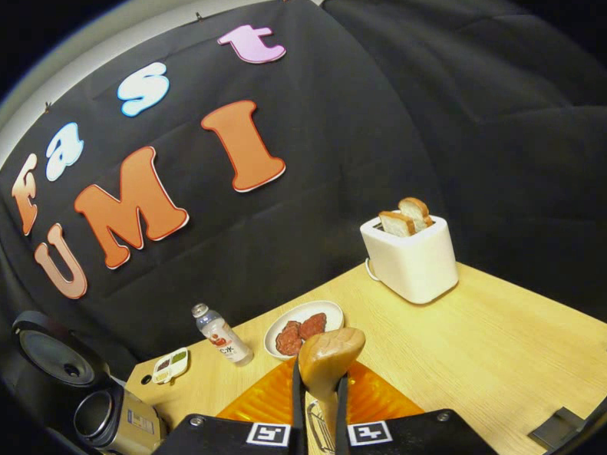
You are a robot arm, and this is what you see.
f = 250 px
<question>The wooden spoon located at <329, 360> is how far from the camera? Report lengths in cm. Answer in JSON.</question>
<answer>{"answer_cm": 9.8}</answer>
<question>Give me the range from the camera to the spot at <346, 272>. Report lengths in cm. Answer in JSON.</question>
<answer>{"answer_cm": 80.1}</answer>
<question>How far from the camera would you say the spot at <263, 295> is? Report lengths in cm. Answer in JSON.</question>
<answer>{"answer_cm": 76.2}</answer>
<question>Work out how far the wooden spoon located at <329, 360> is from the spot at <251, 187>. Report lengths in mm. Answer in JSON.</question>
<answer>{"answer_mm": 663}</answer>
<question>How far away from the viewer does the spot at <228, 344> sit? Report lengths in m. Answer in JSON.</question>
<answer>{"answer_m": 0.482}</answer>
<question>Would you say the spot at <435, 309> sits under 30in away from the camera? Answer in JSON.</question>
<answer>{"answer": true}</answer>
